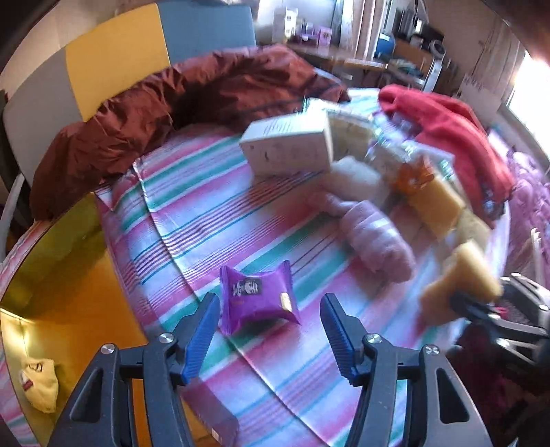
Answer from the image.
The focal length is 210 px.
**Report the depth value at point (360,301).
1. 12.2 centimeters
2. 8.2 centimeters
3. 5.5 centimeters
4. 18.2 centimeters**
4

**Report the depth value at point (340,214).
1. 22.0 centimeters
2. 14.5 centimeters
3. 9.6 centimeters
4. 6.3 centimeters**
1

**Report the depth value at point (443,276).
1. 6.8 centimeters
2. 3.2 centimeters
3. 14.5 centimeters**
3

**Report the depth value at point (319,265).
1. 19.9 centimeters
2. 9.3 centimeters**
1

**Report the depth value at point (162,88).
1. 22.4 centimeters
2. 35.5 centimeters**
1

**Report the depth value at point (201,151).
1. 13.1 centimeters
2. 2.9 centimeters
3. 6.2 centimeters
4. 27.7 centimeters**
4

